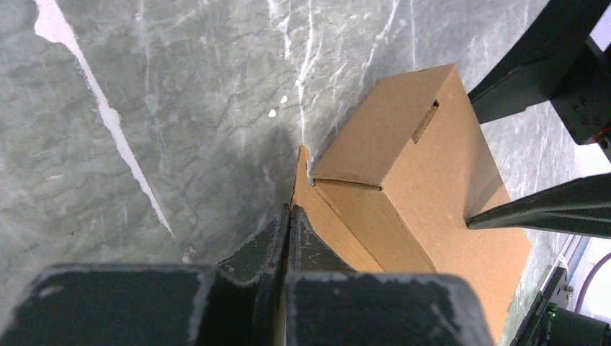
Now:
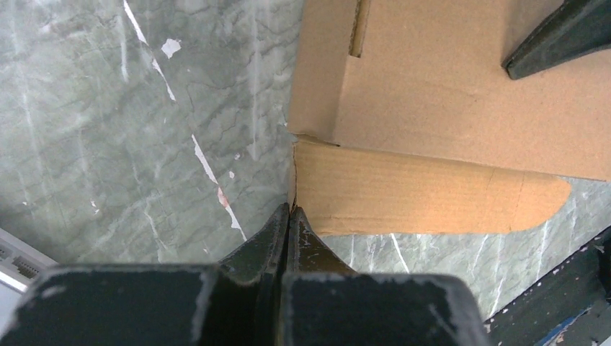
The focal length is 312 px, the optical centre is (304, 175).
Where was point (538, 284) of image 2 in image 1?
out of view
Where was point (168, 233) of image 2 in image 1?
out of view
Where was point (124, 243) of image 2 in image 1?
out of view
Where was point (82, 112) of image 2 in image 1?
out of view
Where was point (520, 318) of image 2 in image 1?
out of view
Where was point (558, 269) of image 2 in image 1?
out of view
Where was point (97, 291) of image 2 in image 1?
on the gripper
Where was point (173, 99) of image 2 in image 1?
out of view
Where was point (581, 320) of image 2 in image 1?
out of view
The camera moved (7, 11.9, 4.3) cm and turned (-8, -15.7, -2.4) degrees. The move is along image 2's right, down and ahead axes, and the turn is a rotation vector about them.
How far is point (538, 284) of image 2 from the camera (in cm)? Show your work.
Match in image 1: out of view, so can't triangulate
Depth by eye ≈ 25.8 cm
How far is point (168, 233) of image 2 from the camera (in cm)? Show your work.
Match in image 1: out of view, so can't triangulate
Depth by eye ≈ 14.4 cm
